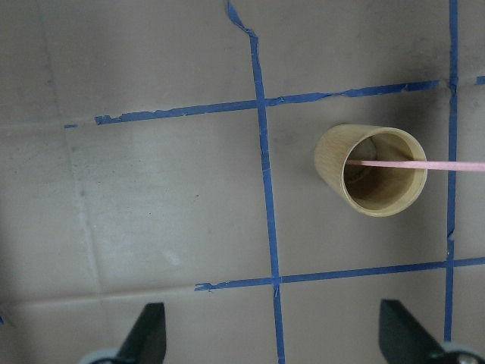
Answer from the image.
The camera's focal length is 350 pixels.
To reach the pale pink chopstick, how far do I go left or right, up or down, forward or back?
14.6 centimeters to the right, 5.9 centimeters up and 16.7 centimeters forward, gripper frame.

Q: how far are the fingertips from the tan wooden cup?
About 26.4 centimeters.

